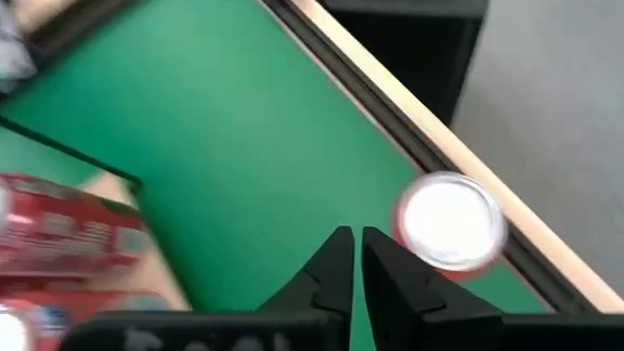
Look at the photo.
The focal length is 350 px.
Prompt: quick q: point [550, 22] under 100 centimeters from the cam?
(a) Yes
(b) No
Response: (b) No

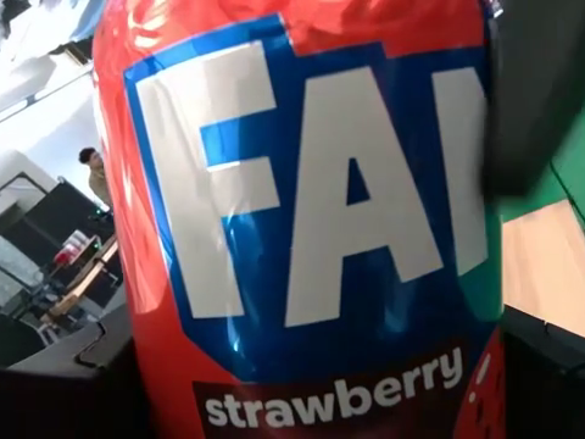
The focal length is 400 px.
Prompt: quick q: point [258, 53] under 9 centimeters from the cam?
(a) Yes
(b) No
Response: (a) Yes

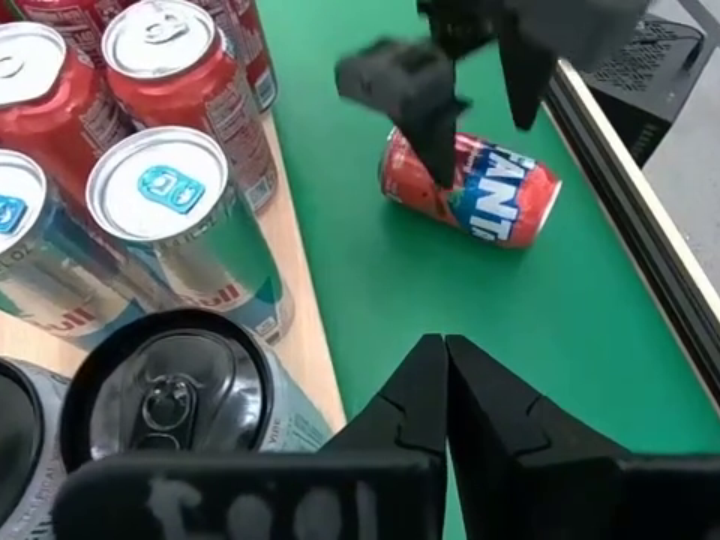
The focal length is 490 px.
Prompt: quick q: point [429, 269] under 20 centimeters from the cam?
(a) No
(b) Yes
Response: (a) No

